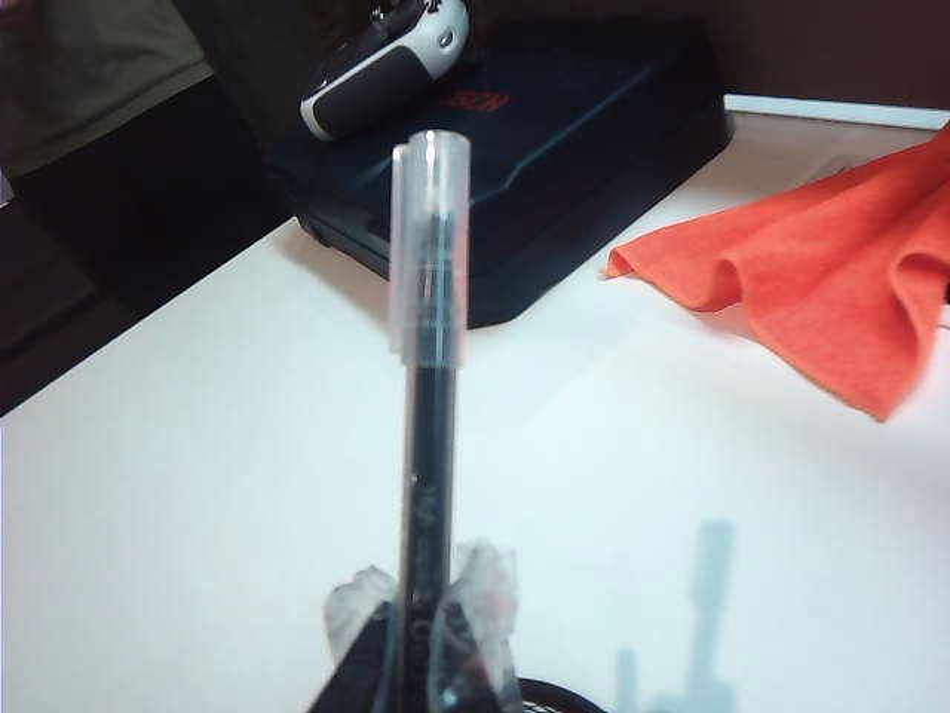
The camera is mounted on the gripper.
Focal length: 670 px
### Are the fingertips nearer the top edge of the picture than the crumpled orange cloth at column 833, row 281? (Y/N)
N

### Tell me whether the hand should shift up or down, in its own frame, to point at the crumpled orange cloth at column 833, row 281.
down

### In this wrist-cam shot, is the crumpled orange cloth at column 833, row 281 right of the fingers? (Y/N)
Y

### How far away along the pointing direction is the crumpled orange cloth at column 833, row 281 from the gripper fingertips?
26.7 cm

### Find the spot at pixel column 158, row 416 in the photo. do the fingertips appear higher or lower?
lower

